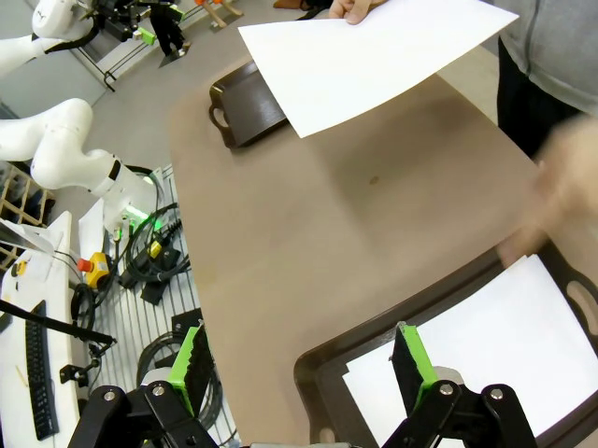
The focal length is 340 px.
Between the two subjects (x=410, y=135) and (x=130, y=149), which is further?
(x=130, y=149)

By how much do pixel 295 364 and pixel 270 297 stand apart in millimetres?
123

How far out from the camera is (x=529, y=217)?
0.412 m

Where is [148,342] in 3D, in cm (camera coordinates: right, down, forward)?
(-36.3, 25.4, 70.8)

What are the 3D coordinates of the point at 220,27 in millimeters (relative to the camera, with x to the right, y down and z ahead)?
(-890, -2199, 3074)

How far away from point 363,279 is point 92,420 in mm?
426

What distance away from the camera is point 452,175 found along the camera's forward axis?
1.603ft

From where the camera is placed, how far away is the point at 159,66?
318.7 cm

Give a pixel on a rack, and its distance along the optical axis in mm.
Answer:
(21, 198), 2499 mm

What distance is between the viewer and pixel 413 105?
0.574 m

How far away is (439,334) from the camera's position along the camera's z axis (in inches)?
15.60

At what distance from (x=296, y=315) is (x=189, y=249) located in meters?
0.262

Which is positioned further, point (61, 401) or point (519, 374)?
point (61, 401)

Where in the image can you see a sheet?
[369, 58]

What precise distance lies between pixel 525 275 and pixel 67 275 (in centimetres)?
116.4

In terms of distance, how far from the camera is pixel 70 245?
38.31 inches

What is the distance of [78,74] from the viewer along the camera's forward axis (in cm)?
323.2

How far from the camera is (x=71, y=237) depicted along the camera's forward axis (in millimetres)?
1000

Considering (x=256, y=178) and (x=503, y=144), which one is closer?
(x=503, y=144)
